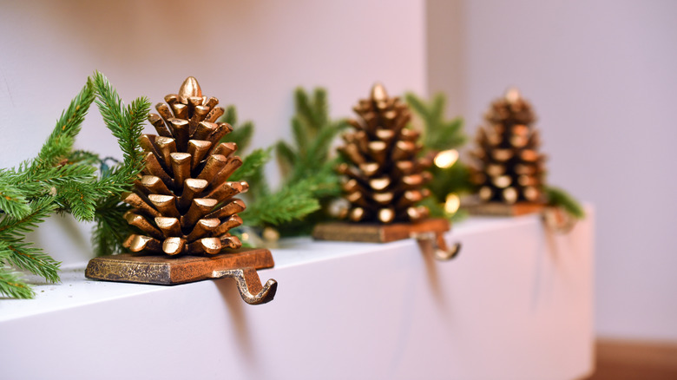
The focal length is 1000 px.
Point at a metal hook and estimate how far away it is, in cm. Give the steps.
Location: (250, 285)
Edge pixels: (213, 271), (274, 296)
Size in the image = sqrt((274 - 213)**2 + (296 - 271)**2) = 66 px
True size ~ 4.5 cm
Distance from the camera = focal length * true size / size in the image = 1000 * 4.5 / 66 = 68.2 cm
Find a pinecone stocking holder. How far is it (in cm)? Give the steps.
Location: (187, 205)
Edge pixels: (186, 80), (189, 281)
Size in the image = sqrt((189 - 186)**2 + (281 - 80)**2) = 201 px
True size ~ 14.5 cm
Distance from the camera = focal length * true size / size in the image = 1000 * 14.5 / 201 = 72.1 cm
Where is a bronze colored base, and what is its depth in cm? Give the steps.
Location: (189, 270)
Edge pixels: (87, 266), (276, 282)
Size in the image = sqrt((276 - 87)**2 + (282 - 266)**2) = 190 px
True size ~ 13.2 cm
Distance from the camera = focal length * true size / size in the image = 1000 * 13.2 / 190 = 69.5 cm
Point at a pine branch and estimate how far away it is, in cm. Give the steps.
Location: (64, 130)
Edge pixels: (36, 171), (92, 86)
Size in the image = sqrt((92 - 36)**2 + (171 - 86)**2) = 102 px
True size ~ 7.1 cm
Distance from the camera = focal length * true size / size in the image = 1000 * 7.1 / 102 = 69.6 cm
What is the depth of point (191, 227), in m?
0.73
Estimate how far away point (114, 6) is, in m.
0.80
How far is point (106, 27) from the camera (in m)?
0.79
